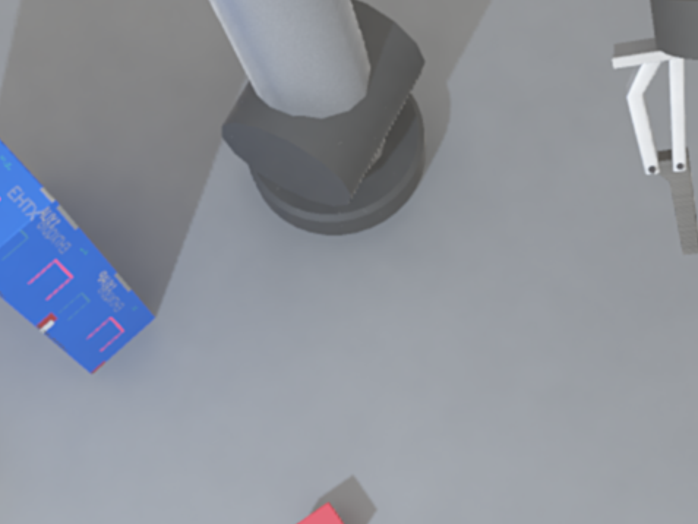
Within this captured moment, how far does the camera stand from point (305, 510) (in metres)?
0.85

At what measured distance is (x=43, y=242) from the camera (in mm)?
722

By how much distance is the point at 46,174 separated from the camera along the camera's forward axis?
96.0cm

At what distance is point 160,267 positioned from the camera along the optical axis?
36.39 inches

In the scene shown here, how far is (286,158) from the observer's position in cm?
82.6

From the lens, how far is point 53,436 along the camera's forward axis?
88.9 centimetres

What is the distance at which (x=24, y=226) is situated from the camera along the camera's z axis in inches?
27.38

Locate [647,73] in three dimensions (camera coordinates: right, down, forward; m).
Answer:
(0.160, -0.101, 0.685)

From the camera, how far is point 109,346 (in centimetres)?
88.7

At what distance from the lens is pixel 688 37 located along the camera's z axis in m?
0.65
